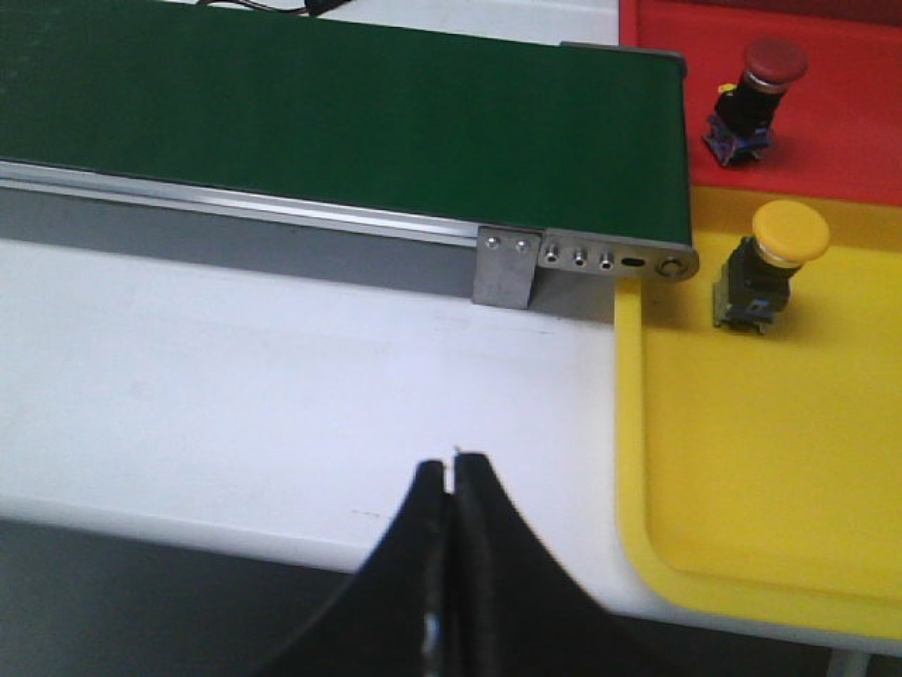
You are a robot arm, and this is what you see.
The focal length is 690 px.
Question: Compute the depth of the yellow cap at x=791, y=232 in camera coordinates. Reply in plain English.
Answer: It's roughly 34.6 cm from the lens.

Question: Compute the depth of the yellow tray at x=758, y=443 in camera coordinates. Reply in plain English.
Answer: It's roughly 36.5 cm from the lens.

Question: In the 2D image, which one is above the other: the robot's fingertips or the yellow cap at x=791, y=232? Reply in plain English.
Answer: The yellow cap at x=791, y=232 appears above the robot's fingertips in the 2D image.

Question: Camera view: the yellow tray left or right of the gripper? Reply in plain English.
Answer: That's right.

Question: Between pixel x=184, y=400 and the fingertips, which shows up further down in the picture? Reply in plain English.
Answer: In the picture, the fingertips appear further down.

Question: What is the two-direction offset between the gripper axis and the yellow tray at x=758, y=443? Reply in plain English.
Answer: Shift 15.8 cm right and 11.6 cm down.

